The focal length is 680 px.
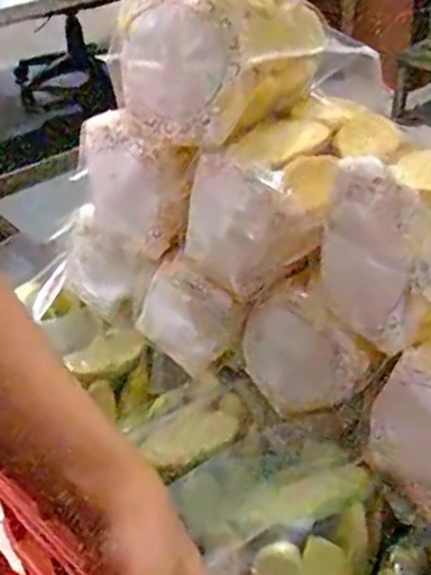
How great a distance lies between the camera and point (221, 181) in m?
0.489

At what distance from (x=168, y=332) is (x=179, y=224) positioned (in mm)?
118

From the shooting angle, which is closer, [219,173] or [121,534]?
[121,534]

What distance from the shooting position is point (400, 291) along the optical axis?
0.426m

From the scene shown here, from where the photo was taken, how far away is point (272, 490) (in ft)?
1.720

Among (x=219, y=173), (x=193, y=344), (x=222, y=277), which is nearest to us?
(x=219, y=173)

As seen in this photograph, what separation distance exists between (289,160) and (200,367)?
0.727 feet

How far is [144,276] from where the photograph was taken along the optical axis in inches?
23.65

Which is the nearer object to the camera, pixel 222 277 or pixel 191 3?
pixel 191 3

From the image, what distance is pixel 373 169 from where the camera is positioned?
42.2 centimetres

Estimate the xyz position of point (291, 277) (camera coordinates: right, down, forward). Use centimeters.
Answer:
(5.4, -0.7, 49.7)

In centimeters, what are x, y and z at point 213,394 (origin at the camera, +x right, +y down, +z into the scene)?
(-0.2, 9.3, 61.3)

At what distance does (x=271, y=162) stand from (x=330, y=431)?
0.668 feet

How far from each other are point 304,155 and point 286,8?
0.114 m

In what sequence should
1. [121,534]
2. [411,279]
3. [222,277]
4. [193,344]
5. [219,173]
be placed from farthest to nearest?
[193,344] > [222,277] > [219,173] > [411,279] > [121,534]

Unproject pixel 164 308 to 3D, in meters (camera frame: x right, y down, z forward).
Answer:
(-0.045, 0.018, 0.605)

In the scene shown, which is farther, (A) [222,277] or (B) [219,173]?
(A) [222,277]

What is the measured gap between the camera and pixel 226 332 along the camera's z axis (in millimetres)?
565

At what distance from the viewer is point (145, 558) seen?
301mm

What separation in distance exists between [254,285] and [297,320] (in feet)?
0.139

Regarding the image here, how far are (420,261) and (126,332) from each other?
32.5 centimetres

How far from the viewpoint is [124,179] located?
55.7 centimetres

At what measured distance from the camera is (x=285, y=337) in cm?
52.6
